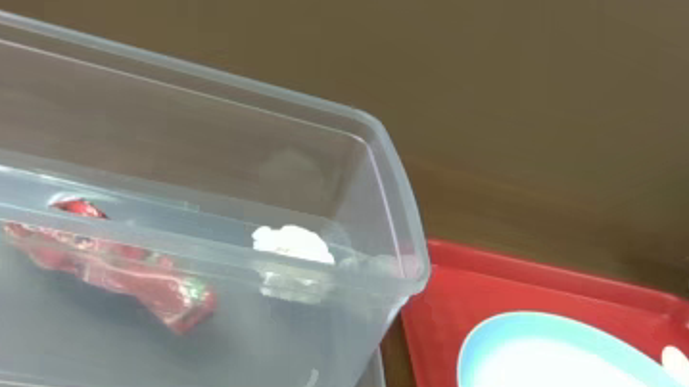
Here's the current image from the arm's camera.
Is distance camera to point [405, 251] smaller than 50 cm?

yes

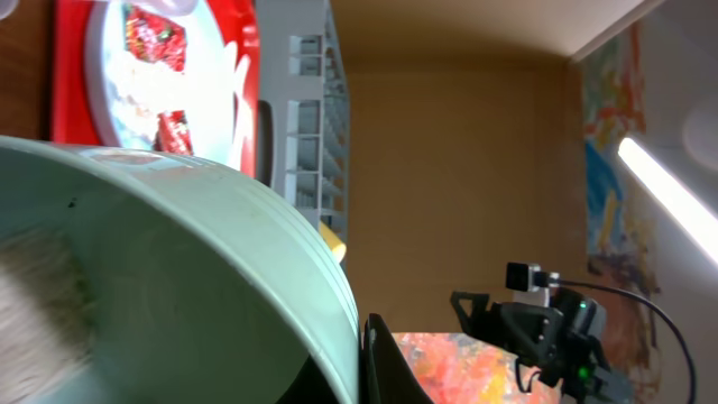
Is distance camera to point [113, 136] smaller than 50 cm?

yes

